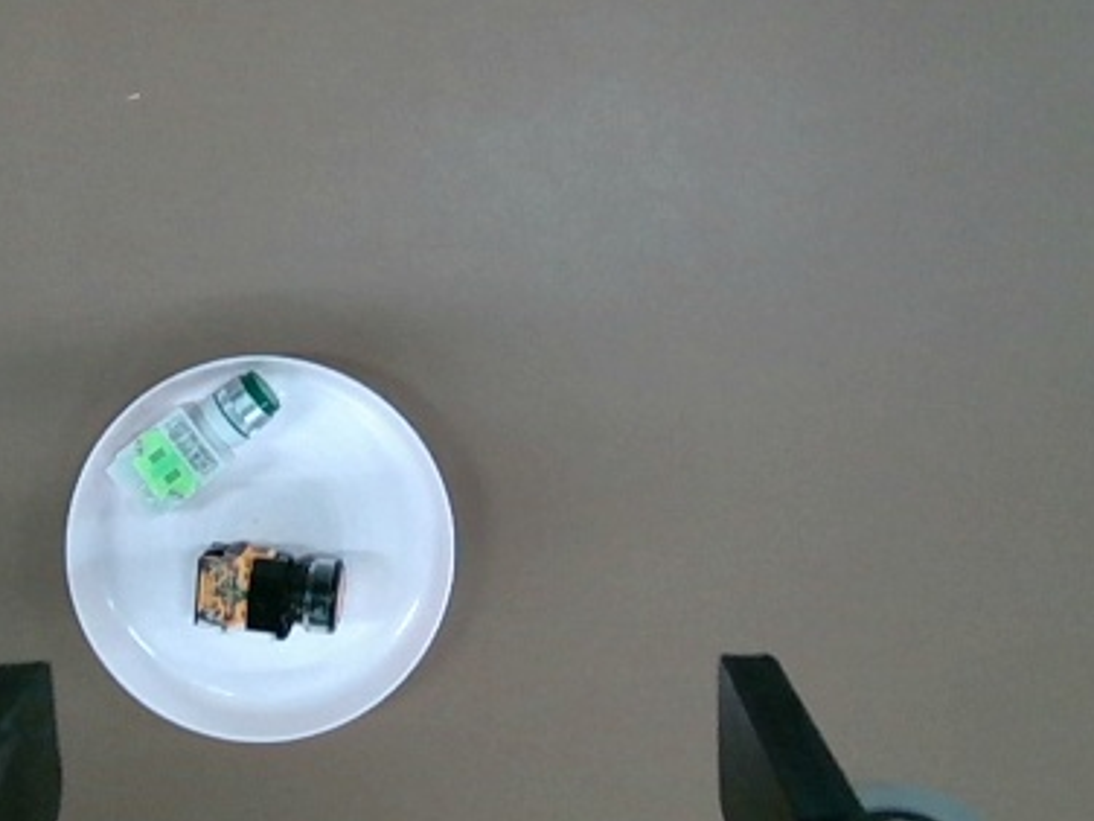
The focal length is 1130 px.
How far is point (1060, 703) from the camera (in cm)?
56.2
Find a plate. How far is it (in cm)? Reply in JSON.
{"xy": [333, 481], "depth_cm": 54.8}
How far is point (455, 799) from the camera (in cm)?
55.4
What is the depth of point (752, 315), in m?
0.557
